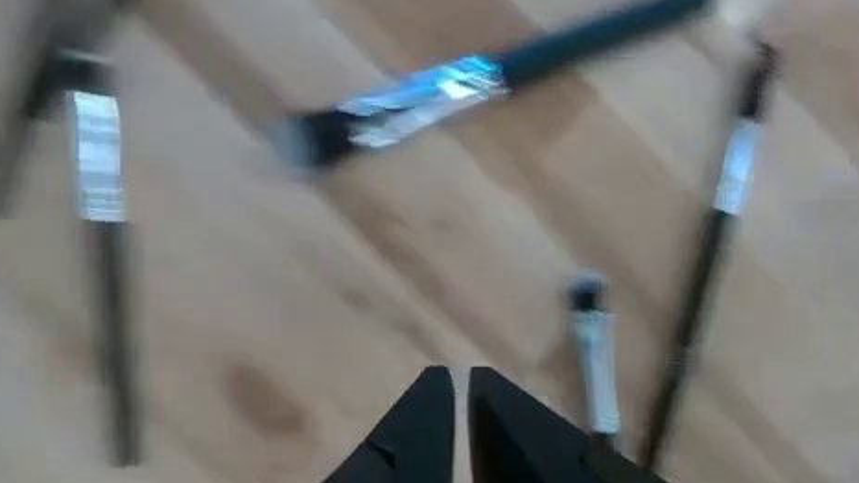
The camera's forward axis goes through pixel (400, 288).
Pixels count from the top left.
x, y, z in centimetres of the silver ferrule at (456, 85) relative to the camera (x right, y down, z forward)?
[1.4, -6.4, 18.8]

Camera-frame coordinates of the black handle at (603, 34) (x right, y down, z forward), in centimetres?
[6.1, -8.0, 18.7]

